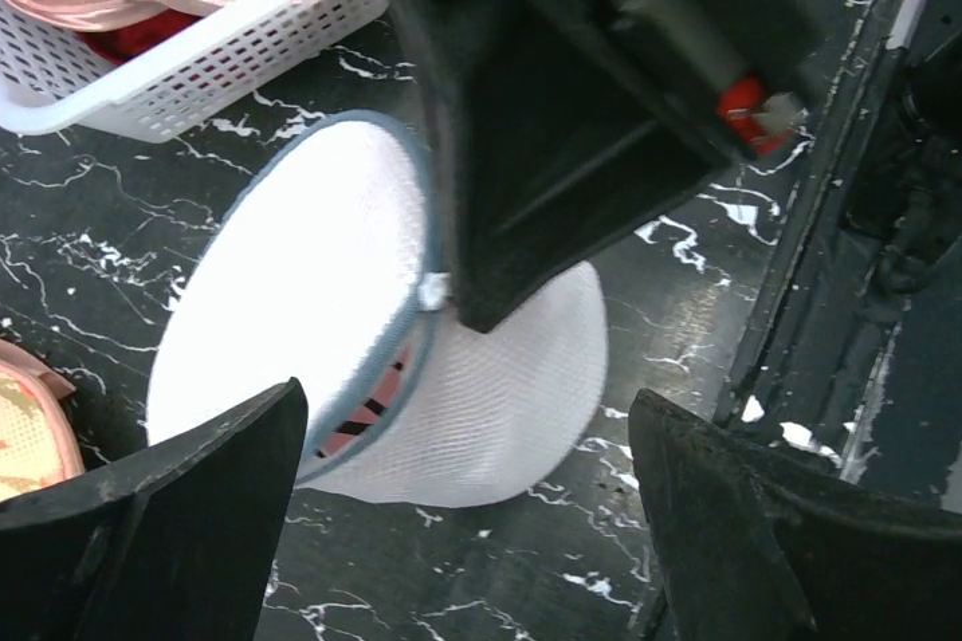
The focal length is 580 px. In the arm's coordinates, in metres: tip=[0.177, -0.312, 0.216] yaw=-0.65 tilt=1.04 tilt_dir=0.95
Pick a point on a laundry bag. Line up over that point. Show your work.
Laundry bag: at (451, 409)
Where the gripper would land: (474, 406)
Error right in the image: about -0.008 m
Error up in the image: about -0.001 m
Image right, in the arm's axes = (cos(yaw), sin(yaw)) = (cos(-0.65), sin(-0.65)) = (0.796, -0.605)
Image up, in the arm's axes = (-sin(yaw), cos(yaw)) = (0.605, 0.796)
Move = error right * image right + error up * image up = -0.008 * (0.796, -0.605) + (-0.001) * (0.605, 0.796) = (-0.007, 0.004) m
Goal = tip + move = (0.177, -0.312) + (-0.007, 0.004) = (0.170, -0.308) m
Distance to move = sqrt((-0.007)^2 + 0.004^2) = 0.008 m
Already lined up (within 0.02 m)? 0.008 < 0.02, so yes
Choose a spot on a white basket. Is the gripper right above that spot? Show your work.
White basket: at (40, 83)
Where the gripper would land: (474, 406)
Error right in the image: about -0.252 m
Error up in the image: about 0.184 m
Image right, in the arm's axes = (cos(yaw), sin(yaw)) = (cos(-0.65), sin(-0.65)) = (0.796, -0.605)
Image up, in the arm's axes = (-sin(yaw), cos(yaw)) = (0.605, 0.796)
Move = error right * image right + error up * image up = -0.252 * (0.796, -0.605) + 0.184 * (0.605, 0.796) = (-0.089, 0.299) m
Goal = tip + move = (0.177, -0.312) + (-0.089, 0.299) = (0.088, -0.013) m
Distance to move = sqrt((-0.089)^2 + 0.299^2) = 0.312 m
Lined up (within 0.02 m)? 0.312 >= 0.02, so no
